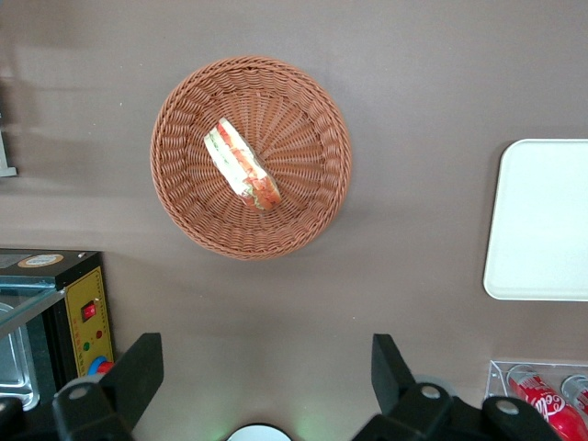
1. Is the TCP nearer the reddish-brown wicker basket near <309, 207> or the sandwich near <241, 163>?
The sandwich is the closer one.
